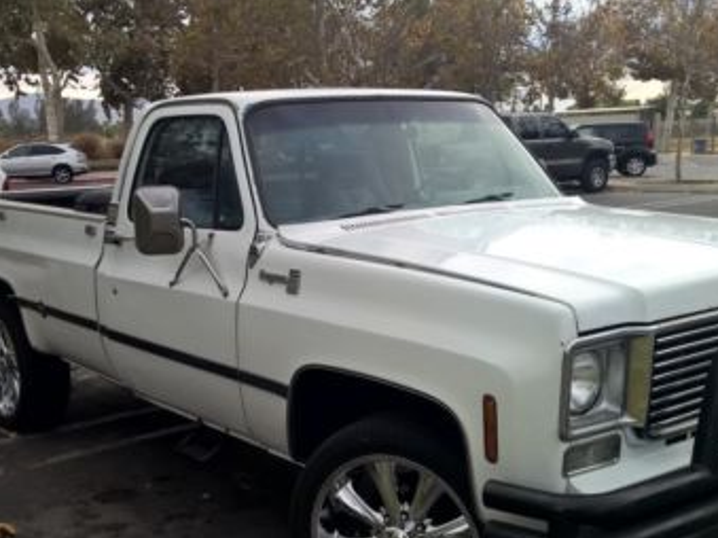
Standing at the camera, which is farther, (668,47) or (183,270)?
(668,47)

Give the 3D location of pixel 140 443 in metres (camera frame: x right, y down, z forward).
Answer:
(-1.30, 1.04, 5.96)

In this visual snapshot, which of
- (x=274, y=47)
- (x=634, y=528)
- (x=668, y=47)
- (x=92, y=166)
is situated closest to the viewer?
(x=634, y=528)

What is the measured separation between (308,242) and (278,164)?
0.54 m

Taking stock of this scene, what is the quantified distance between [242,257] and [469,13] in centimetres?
2556

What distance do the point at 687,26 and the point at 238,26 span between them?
44.3 ft

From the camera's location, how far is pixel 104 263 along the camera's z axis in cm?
492

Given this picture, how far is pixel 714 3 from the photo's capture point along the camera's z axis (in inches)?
1280

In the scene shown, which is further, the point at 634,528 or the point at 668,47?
the point at 668,47

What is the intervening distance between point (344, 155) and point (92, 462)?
247 cm

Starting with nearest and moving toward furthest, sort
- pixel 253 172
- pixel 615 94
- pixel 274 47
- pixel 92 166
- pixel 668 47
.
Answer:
pixel 253 172, pixel 274 47, pixel 668 47, pixel 92 166, pixel 615 94

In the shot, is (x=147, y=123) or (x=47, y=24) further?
(x=47, y=24)

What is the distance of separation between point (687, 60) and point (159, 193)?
2890cm

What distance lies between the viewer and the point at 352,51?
967 inches

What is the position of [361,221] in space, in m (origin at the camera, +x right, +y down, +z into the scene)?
(0.01, -0.19, 4.10)

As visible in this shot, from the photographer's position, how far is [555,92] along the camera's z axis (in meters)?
37.2

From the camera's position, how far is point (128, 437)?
6076 mm

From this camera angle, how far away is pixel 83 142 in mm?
47532

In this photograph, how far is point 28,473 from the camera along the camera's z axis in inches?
215

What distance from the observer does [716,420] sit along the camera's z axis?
3046 mm

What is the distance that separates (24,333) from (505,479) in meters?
3.71

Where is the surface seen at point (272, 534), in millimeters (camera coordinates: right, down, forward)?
(-399, 1215, 4622)

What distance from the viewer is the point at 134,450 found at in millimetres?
5851
